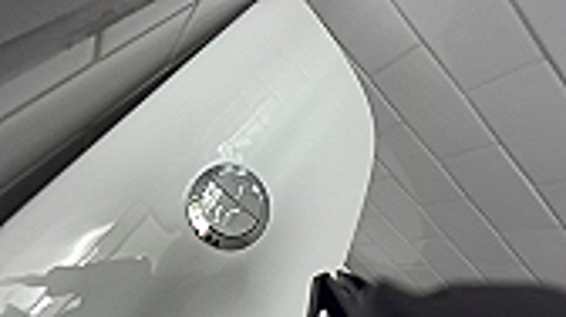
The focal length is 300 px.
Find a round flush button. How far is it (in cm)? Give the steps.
Location: (227, 204)
Endpoints: (198, 178), (258, 238)
Apparent span = √((258 − 198)² + (238 − 178)²) = 85 px
Actual span ≈ 5.9 cm
Distance = focal length × actual span ÷ apparent span = 300 × 5.9 ÷ 85 = 20.8 cm
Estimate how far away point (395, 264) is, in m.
0.631
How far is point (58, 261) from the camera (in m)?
0.155
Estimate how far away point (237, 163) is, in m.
0.224
